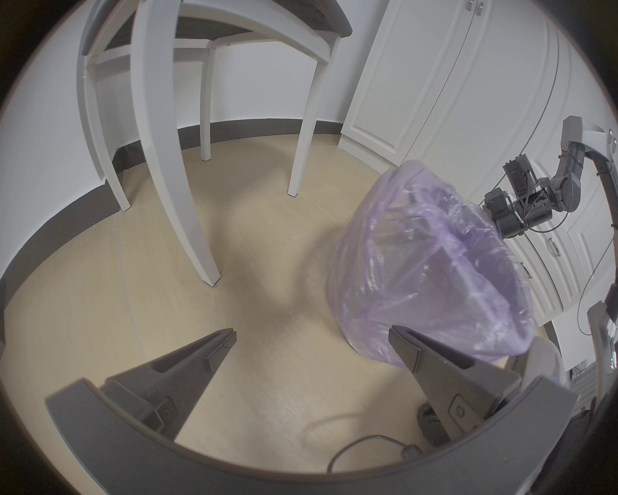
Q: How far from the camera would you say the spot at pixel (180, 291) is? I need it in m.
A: About 0.250 metres.
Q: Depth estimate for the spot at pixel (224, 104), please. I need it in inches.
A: About 20.4 inches.
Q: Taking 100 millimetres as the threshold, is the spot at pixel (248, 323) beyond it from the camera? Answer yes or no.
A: Yes.
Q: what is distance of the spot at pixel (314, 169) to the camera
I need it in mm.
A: About 637 millimetres.
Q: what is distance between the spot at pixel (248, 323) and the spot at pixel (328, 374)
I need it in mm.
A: About 156 millimetres.
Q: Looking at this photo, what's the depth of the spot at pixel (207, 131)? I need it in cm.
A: About 43.6 centimetres.
